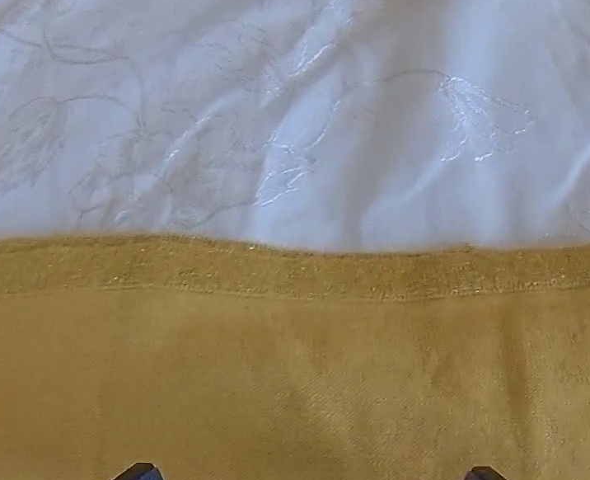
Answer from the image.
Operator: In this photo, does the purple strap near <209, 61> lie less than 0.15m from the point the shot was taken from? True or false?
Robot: Not found.
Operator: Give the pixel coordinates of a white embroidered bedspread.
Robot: <322, 32>
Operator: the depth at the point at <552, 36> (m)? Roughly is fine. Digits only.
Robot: 0.24
